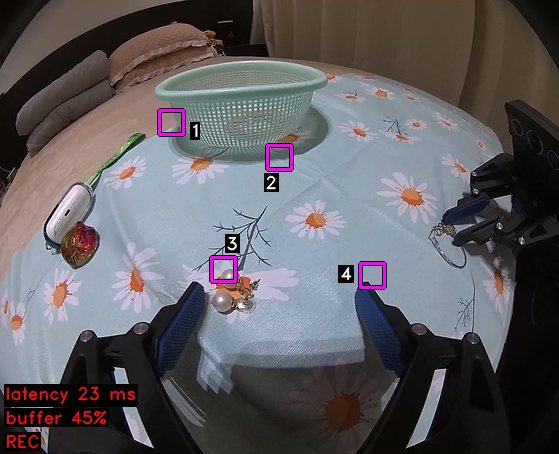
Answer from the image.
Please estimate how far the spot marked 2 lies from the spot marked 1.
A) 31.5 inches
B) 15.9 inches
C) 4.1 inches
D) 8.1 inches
D
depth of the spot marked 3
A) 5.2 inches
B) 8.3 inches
A
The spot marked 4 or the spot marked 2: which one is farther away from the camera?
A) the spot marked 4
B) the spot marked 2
B
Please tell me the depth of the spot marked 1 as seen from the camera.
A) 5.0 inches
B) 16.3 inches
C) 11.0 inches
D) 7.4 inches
C
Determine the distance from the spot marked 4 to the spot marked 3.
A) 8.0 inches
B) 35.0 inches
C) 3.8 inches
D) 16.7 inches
C
